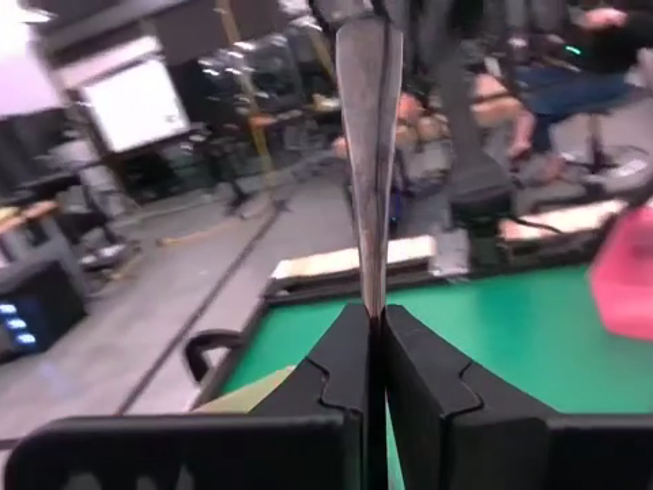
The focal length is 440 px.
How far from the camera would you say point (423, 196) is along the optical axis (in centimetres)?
295.4

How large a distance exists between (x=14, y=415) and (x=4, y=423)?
5.3 cm

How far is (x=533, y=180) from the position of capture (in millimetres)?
2400

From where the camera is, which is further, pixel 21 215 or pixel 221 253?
pixel 221 253

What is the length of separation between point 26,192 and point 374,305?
13.184 ft

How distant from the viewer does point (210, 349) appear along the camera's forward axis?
2.171 ft

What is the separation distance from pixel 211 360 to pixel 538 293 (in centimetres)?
46.9

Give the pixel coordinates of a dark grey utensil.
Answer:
(369,150)

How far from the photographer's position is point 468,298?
23.57 inches

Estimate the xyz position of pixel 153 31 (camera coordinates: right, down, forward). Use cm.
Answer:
(-172.9, -212.5, 442.1)

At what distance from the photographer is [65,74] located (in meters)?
4.640

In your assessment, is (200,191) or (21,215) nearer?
(21,215)

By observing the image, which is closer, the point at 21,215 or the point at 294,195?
the point at 21,215

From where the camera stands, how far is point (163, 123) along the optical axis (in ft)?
15.231

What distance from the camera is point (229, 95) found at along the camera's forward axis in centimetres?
424.7

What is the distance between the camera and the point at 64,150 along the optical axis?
12.205ft

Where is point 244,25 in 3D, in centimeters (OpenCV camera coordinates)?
(-79.3, -212.4, 427.5)

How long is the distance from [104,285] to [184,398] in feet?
7.329
